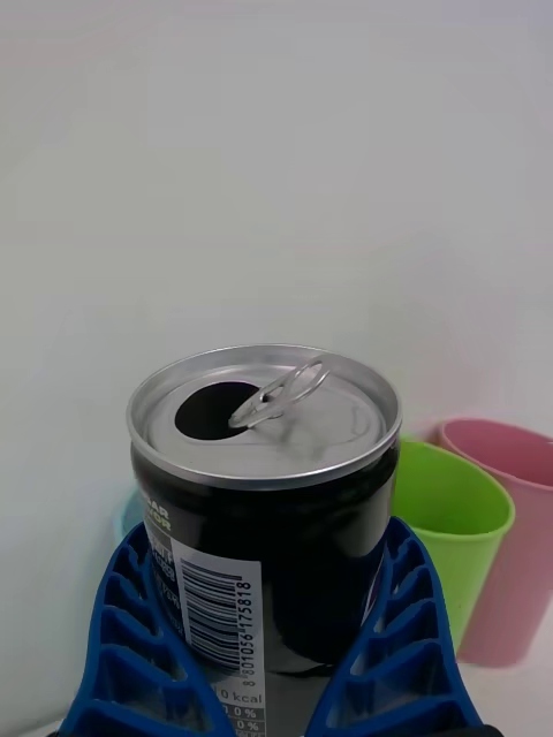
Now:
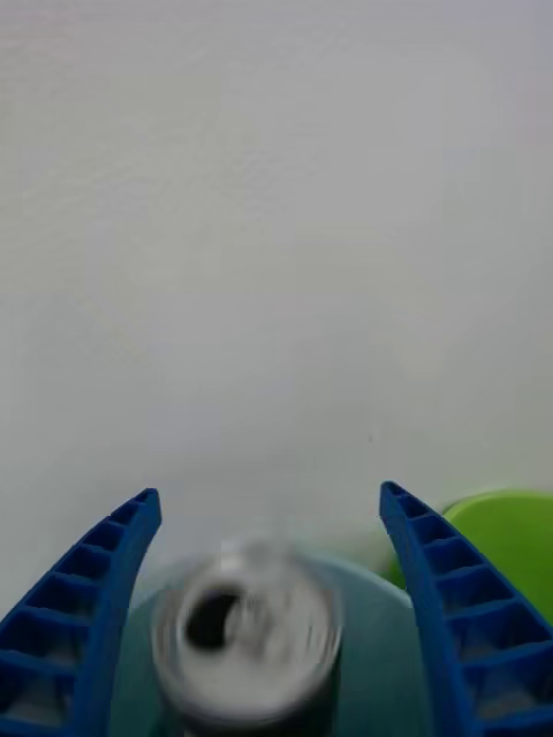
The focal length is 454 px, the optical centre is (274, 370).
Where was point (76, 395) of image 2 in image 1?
[127, 348]
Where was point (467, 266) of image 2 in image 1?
[332, 292]
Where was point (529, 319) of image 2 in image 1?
[367, 325]
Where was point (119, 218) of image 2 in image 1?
[163, 254]
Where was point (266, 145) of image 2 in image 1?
[234, 225]
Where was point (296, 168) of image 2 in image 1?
[248, 236]
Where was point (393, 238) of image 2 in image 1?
[294, 275]
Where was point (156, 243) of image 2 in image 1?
[179, 268]
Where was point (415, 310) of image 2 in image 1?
[306, 314]
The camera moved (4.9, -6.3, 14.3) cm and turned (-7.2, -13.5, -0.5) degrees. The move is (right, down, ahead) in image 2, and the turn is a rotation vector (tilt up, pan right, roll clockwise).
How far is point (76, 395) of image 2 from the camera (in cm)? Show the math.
In image 1: (127, 348)
Lens distortion: small
With the camera's turn undone = (127, 348) rotated by (7.2, 13.5, 0.5) degrees = (238, 291)
Parallax in x = 238 - 76 = 162 px
Pixels from centre = 238 - 274 = -36 px
Depth = (focal length × move right - pixels from centre × move ahead) / parallax = (454 × 4.9 - (-36) × 14.3) / 162 = (2224.6 - (-514.8)) / 162 = 2739.4 / 162 = 16.9 cm
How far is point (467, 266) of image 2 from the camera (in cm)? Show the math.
In image 1: (332, 292)
Lens distortion: small
With the camera's turn undone = (332, 292) rotated by (7.2, 13.5, 0.5) degrees = (451, 226)
Parallax in y = 226 - 266 = -40 px
Pixels from centre = 226 - 370 = -144 px
Depth = (focal length × move down - pixels from centre × move ahead) / parallax = (454 × (-6.3) - (-144) × 14.3) / (-40) = (-2860.2 - (-2059.2)) / (-40) = -801 / (-40) = 20.0 cm
